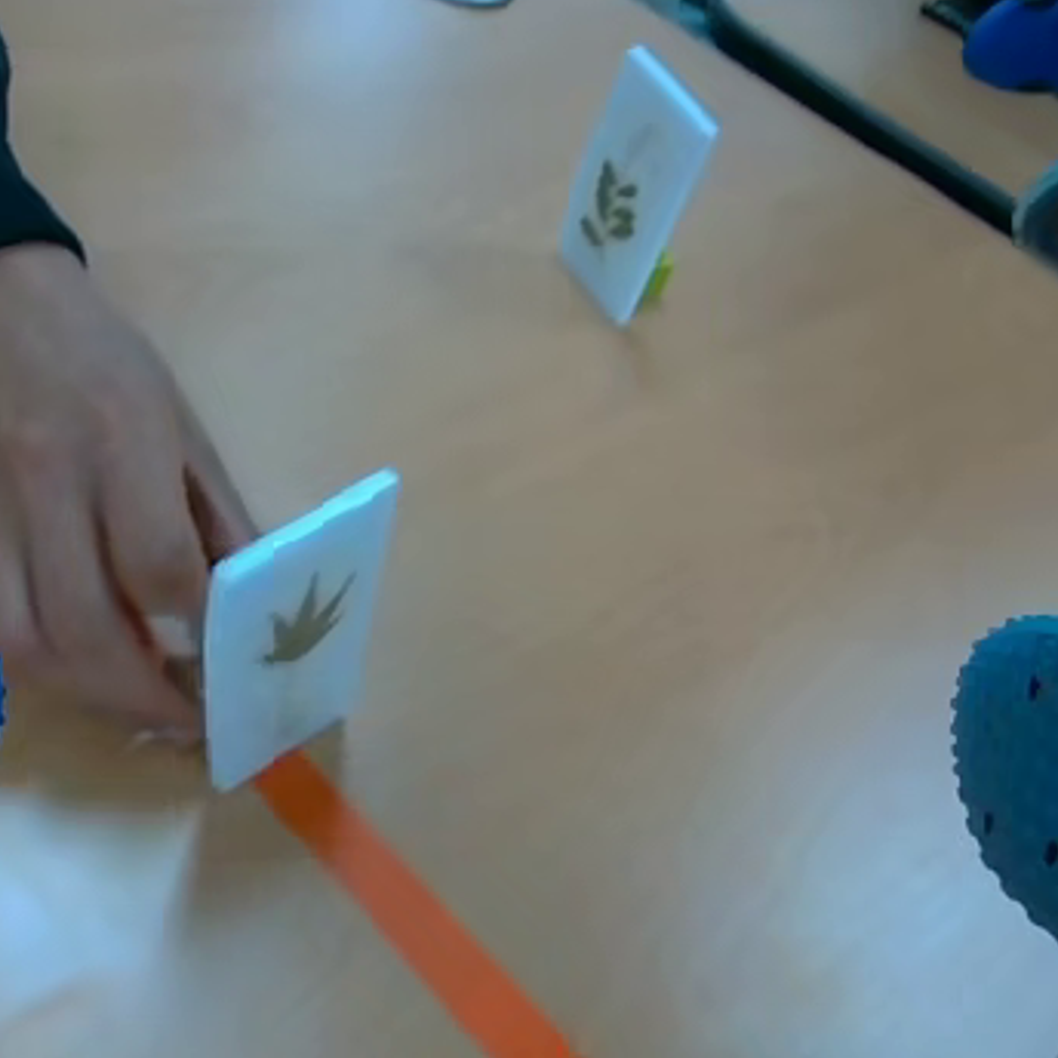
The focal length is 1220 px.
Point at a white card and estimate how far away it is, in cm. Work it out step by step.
Position in the image: (650, 152)
Edge pixels: (589, 291), (677, 81)
Span in pixels = √((677 − 589)² + (291 − 81)²) = 228 px
Real span ≈ 9.4 cm
Distance = focal length × real span ÷ span in pixels = 1220 × 9.4 ÷ 228 = 50.3 cm
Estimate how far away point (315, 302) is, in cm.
47.9
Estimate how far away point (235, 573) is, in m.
0.273
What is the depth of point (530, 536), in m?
0.421
